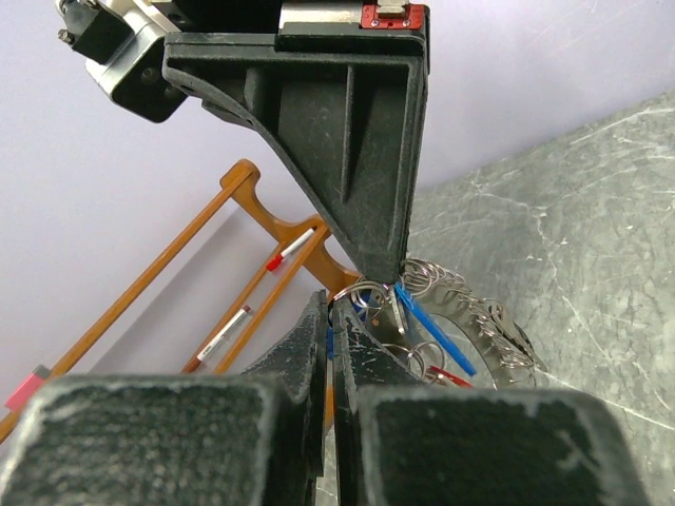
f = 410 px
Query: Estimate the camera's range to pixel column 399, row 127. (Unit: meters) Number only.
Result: 0.146
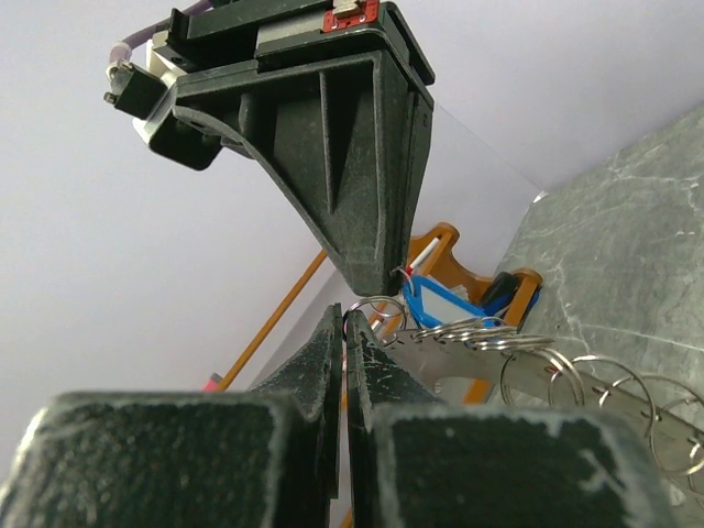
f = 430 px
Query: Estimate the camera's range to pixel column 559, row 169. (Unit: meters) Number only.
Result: 0.878
